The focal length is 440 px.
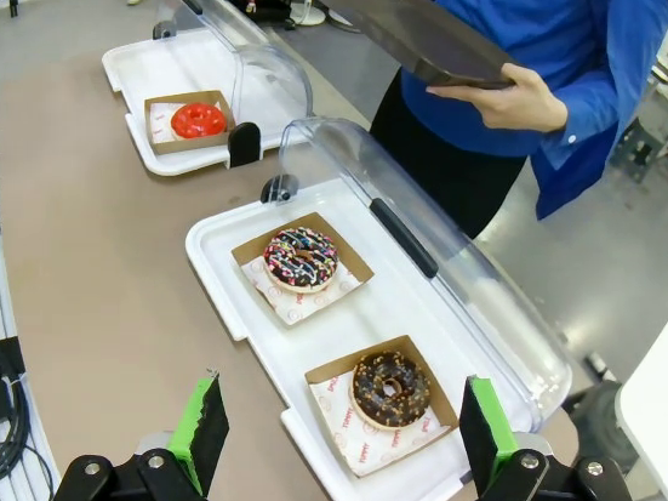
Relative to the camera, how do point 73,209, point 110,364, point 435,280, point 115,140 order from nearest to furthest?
point 435,280
point 110,364
point 73,209
point 115,140

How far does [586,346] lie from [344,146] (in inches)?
72.17

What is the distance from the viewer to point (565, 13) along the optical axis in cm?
52.7

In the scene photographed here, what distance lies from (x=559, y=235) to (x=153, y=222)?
2.202 metres

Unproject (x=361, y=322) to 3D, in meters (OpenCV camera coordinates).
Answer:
(0.035, 0.090, 0.552)

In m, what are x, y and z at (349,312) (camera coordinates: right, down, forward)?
(0.020, 0.079, 0.556)

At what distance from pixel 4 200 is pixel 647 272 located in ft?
9.821

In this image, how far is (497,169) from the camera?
2.483 ft

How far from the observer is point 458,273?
0.400 m

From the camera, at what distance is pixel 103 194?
1.978 ft

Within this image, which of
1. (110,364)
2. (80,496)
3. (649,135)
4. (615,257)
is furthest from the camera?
(649,135)

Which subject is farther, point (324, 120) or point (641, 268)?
point (641, 268)

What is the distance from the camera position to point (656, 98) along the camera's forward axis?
432.3 cm

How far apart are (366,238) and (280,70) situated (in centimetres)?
29.4

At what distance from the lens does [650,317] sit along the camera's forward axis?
6.594ft

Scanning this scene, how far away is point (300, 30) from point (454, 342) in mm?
2985

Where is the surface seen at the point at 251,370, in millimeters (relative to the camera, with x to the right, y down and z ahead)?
(-96, 138, 490)

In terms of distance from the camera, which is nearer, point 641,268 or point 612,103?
point 612,103

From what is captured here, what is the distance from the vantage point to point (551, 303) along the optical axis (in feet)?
6.230

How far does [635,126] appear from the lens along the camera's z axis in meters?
2.774

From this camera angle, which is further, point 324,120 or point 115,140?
point 115,140

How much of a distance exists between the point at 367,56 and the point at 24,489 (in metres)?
3.058

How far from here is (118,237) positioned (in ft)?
1.851
